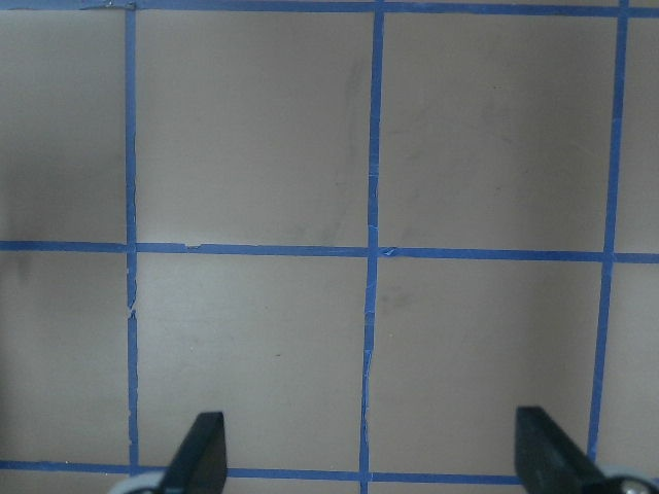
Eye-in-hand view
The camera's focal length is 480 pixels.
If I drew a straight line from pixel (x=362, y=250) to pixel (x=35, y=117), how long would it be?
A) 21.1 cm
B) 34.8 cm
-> B
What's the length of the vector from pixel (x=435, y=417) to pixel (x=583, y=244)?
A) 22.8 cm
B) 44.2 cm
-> A
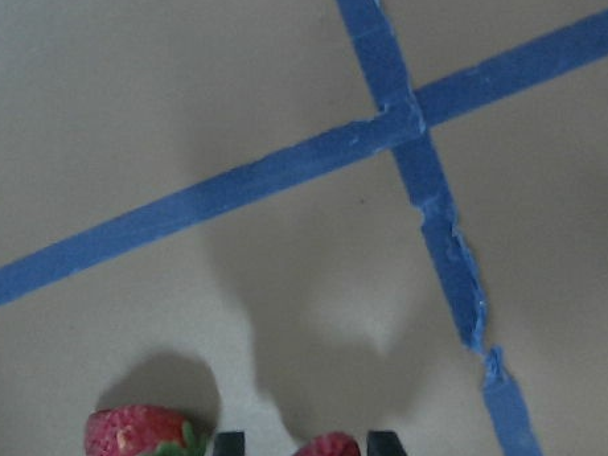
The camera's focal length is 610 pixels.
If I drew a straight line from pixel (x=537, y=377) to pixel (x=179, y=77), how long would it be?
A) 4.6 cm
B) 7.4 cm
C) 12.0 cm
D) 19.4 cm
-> C
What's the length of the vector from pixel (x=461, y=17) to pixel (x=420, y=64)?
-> 1.3 cm.
